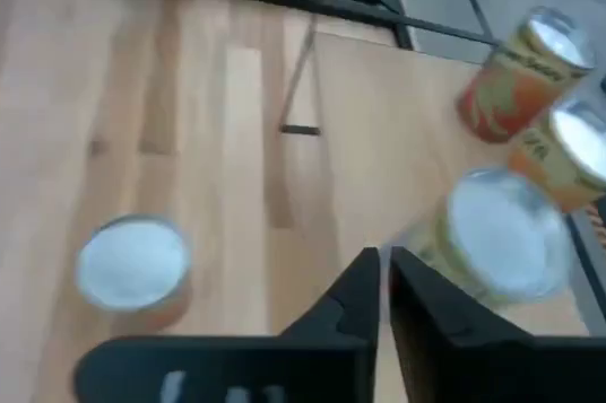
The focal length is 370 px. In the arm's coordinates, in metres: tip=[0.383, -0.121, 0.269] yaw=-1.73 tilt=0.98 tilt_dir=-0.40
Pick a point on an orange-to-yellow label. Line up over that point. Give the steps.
Orange-to-yellow label: at (539, 159)
Where the gripper would land: (259, 378)
Offset right in the image: about 0.134 m
Offset up in the image: about 0.108 m
Image right, in the arm's axes = (cos(yaw), sin(yaw)) = (cos(-1.73), sin(-1.73)) = (-0.159, -0.987)
Image up, in the arm's axes = (-sin(yaw), cos(yaw)) = (0.987, -0.159)
Move = offset right * image right + offset up * image up = 0.134 * (-0.159, -0.987) + 0.108 * (0.987, -0.159) = (0.085, -0.149) m
Target = tip + move = (0.383, -0.121) + (0.085, -0.149) = (0.468, -0.270) m
Length of the move = sqrt(0.085^2 + (-0.149)^2) = 0.172 m
Already lined up (within 0.02 m)? 0.172 >= 0.02, so no
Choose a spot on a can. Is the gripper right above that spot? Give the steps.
Can: at (539, 63)
Where the gripper would land: (259, 378)
Offset right in the image: about 0.149 m
Offset up in the image: about 0.192 m
Image right, in the arm's axes = (cos(yaw), sin(yaw)) = (cos(-1.73), sin(-1.73)) = (-0.159, -0.987)
Image up, in the arm's axes = (-sin(yaw), cos(yaw)) = (0.987, -0.159)
Move = offset right * image right + offset up * image up = 0.149 * (-0.159, -0.987) + 0.192 * (0.987, -0.159) = (0.166, -0.178) m
Target = tip + move = (0.383, -0.121) + (0.166, -0.178) = (0.549, -0.299) m
Length of the move = sqrt(0.166^2 + (-0.178)^2) = 0.243 m
Lined up (within 0.02 m)? 0.243 >= 0.02, so no
